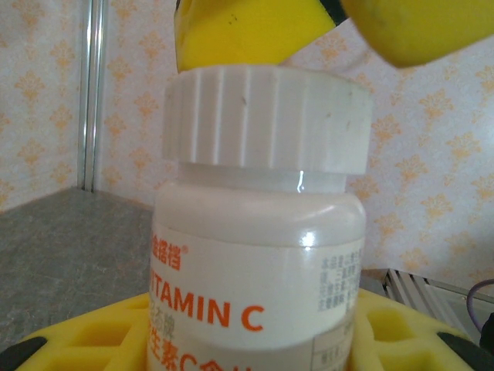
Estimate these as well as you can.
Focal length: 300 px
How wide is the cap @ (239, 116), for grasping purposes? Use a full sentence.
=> Measured across, the cap @ (239, 116) comes to 0.6in.
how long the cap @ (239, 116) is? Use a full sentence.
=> Along its longest axis, the cap @ (239, 116) measures 1.5in.
